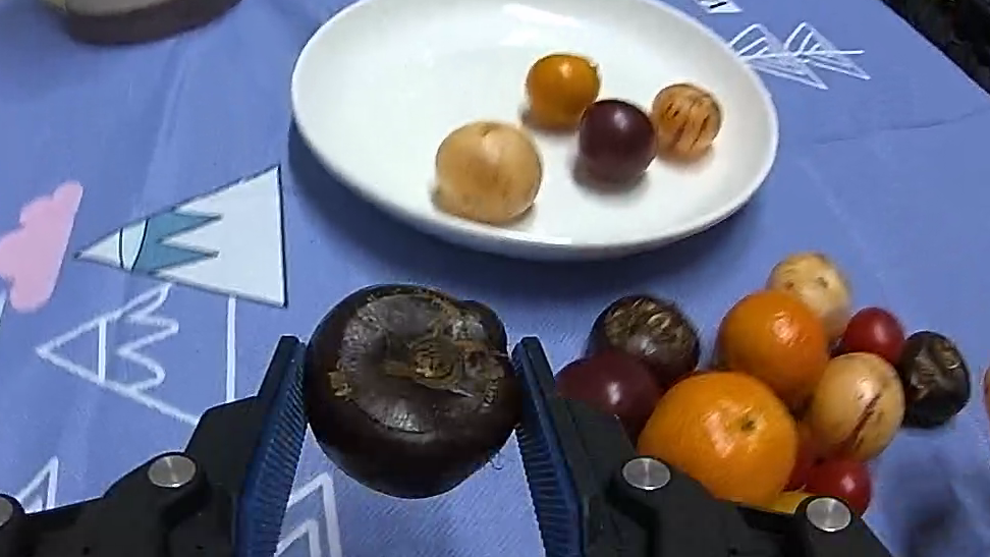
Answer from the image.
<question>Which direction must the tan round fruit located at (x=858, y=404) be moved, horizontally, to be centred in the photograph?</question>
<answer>Left</answer>
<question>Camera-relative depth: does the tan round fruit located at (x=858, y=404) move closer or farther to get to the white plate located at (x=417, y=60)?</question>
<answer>Farther</answer>
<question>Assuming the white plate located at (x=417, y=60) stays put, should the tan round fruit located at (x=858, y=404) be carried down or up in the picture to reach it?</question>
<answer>Up</answer>
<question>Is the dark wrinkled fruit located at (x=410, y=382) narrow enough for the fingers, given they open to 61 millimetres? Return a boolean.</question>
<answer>True</answer>
